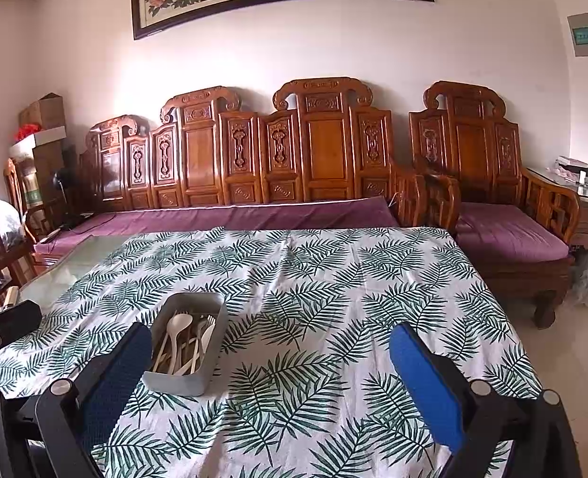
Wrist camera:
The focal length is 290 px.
How far is the surface at [216, 54] to the wooden armchair near [509, 229], in meters? -> 1.7
Which is farther away in this picture, the surface at [310, 3] or the wooden armchair near [509, 229]? -> surface at [310, 3]
0.6 m: is the surface at [280, 106] farther than that from the camera? -> yes
